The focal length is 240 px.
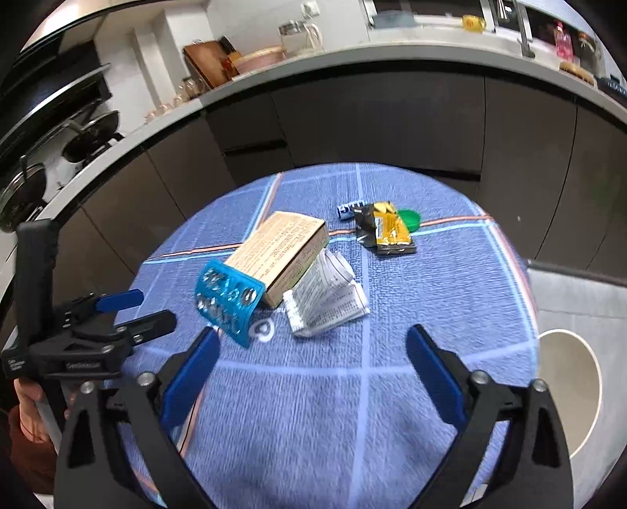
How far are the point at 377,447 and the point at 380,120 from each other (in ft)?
2.469

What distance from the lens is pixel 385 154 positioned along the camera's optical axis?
697 millimetres

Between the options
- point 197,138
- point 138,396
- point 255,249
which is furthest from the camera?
point 197,138

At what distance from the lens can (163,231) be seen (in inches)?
30.67

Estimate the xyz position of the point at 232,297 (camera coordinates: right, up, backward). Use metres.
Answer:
(-0.077, -0.035, -0.214)

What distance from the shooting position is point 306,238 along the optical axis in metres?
0.249

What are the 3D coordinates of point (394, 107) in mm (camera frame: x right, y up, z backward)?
(229, 440, -565)

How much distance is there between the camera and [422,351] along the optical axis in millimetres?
92

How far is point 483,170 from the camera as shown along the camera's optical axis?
0.575m

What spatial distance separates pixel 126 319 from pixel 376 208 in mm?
378

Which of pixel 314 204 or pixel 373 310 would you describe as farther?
pixel 314 204

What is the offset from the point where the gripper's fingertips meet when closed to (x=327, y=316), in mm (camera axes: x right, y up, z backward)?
(9, -10, -67)

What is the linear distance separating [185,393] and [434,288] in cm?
20.9

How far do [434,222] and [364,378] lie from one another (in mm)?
196

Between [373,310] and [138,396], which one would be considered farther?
[373,310]

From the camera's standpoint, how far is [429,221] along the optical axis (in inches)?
10.42

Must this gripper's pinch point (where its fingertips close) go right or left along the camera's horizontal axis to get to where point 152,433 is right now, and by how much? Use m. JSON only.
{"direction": "left", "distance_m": 0.046}

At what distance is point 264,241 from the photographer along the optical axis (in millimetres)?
260

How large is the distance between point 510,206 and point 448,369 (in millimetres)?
842

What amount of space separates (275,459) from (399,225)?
250mm

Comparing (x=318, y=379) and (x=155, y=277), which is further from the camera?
(x=155, y=277)

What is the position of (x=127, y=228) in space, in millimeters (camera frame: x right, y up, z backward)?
(-643, 109, -637)

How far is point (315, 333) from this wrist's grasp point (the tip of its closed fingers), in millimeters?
77

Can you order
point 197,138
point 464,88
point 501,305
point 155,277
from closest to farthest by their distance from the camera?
1. point 501,305
2. point 155,277
3. point 464,88
4. point 197,138

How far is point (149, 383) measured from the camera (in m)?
0.060

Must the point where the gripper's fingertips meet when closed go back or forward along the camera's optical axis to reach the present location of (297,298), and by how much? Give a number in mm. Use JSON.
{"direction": "forward", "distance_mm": 77}

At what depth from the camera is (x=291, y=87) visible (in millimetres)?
631
